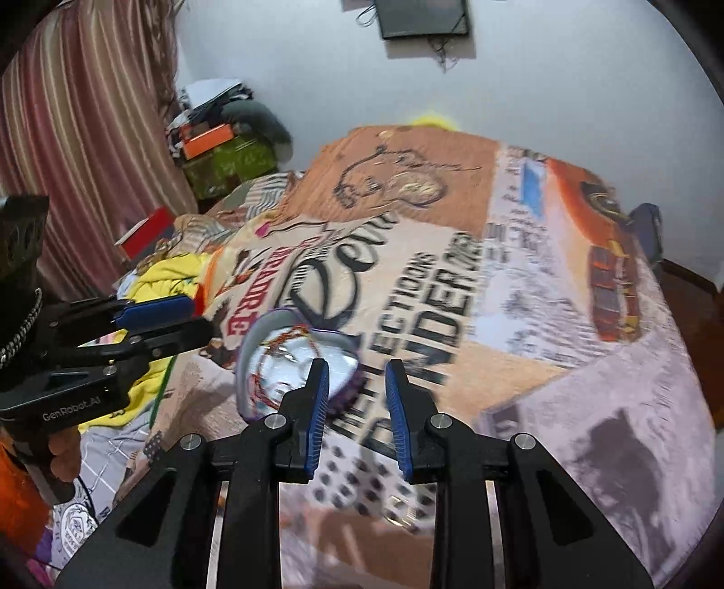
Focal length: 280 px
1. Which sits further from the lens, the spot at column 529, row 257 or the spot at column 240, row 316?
The spot at column 529, row 257.
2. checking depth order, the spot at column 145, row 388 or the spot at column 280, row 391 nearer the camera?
The spot at column 280, row 391.
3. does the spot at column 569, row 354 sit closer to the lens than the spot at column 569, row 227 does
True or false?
True.
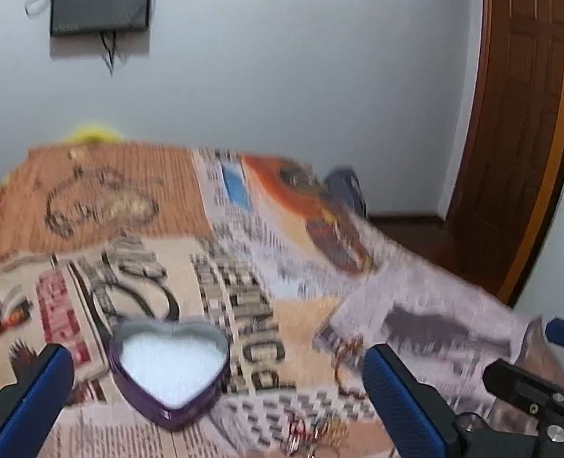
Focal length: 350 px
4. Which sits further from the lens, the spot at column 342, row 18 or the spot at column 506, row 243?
The spot at column 506, row 243.
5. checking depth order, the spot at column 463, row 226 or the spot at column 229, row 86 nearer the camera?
The spot at column 229, row 86.
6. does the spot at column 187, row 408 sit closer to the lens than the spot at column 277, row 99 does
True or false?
True.
